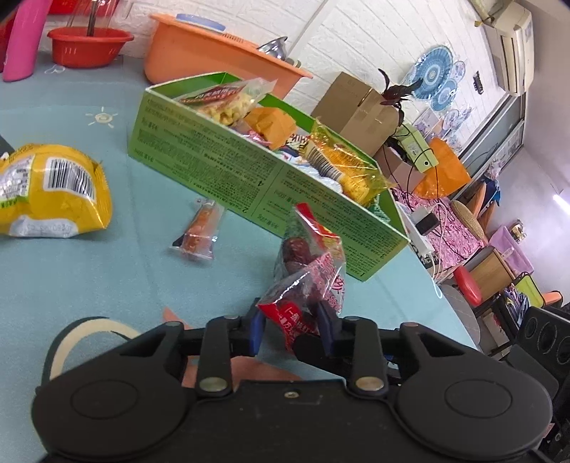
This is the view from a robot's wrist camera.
Is it the case that pixel <492, 233> lies farther from the camera than pixel <208, 446>?
(A) No (B) Yes
(B)
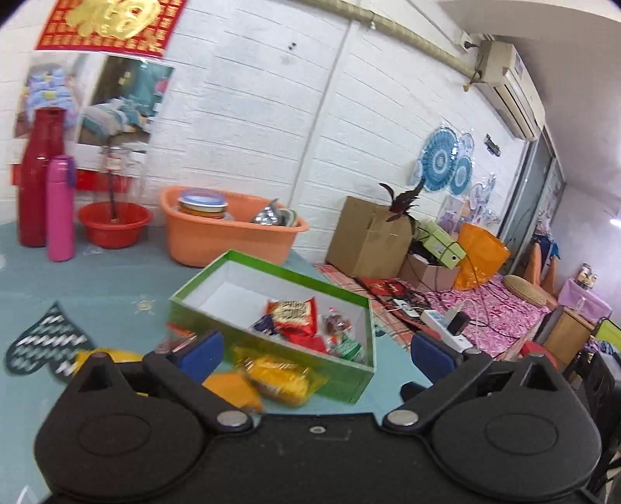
Is it the case that pixel <321, 315> lies farther from the camera than pixel <269, 184>?
(A) Yes (B) No
(B)
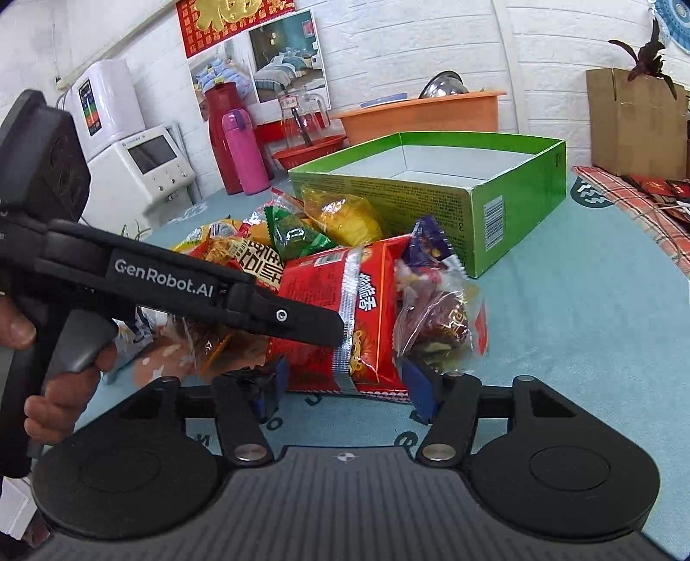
Is it the case that pixel <380, 168> lies farther from the camera than pixel <351, 365>?
(A) Yes (B) No
(A)
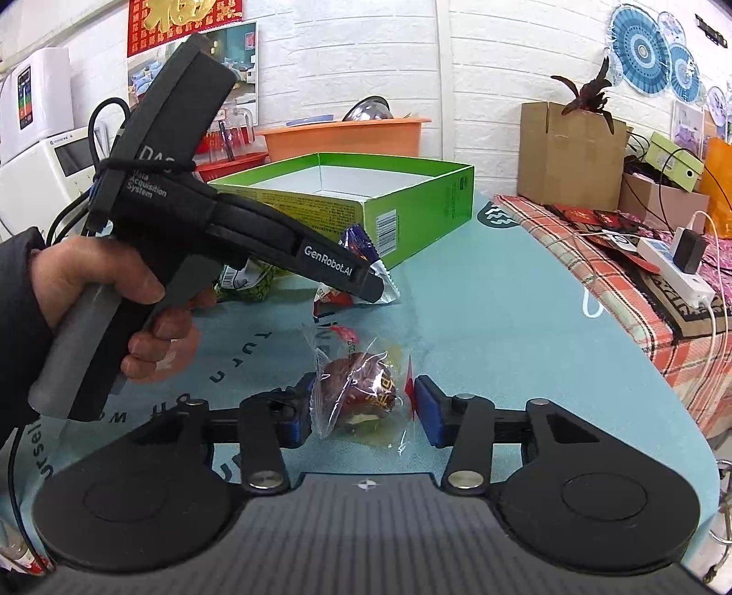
Is it the case that pixel <129, 180> lies farther from the camera than pixel <489, 93>?
(A) No (B) Yes
(A)
